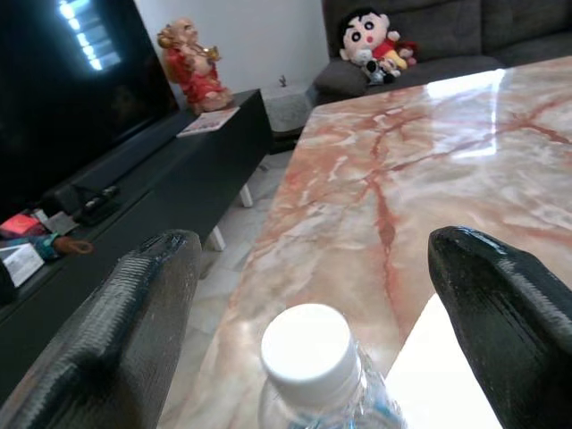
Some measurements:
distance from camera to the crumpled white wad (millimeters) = Not visible.
pixel of the white cap = (303, 343)
